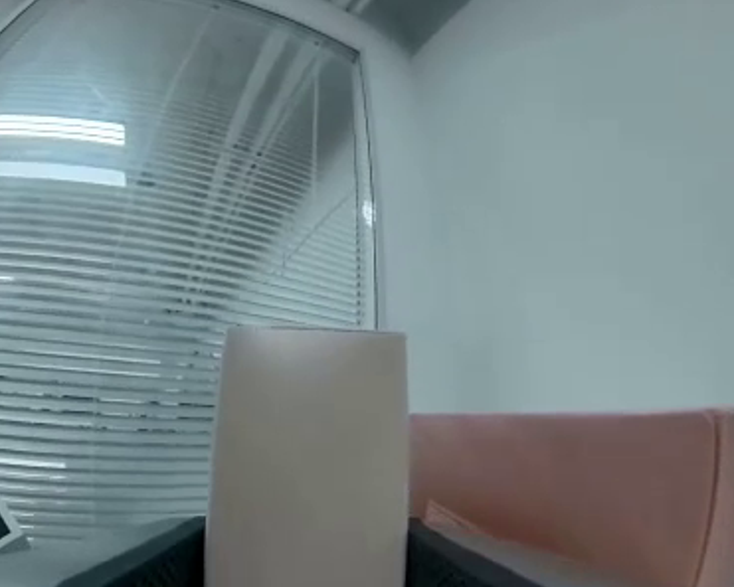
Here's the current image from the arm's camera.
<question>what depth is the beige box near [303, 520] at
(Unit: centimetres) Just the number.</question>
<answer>6.3</answer>
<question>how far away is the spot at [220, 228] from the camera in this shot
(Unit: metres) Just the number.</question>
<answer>0.564</answer>
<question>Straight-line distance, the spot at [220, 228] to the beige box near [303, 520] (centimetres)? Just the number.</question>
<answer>60.4</answer>
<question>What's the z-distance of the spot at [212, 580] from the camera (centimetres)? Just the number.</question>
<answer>4.9</answer>
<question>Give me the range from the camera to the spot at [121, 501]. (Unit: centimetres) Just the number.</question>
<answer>28.9</answer>
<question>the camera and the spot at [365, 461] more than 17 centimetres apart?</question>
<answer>no</answer>
